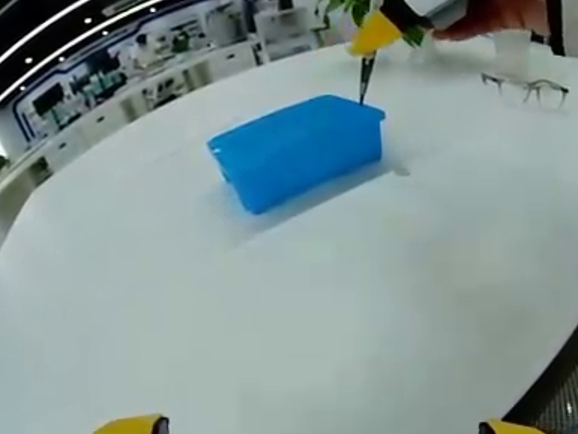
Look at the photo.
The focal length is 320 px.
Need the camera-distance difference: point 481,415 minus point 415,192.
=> -15.5 cm.
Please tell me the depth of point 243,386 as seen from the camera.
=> 17.0 cm.
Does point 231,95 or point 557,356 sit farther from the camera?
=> Point 231,95.
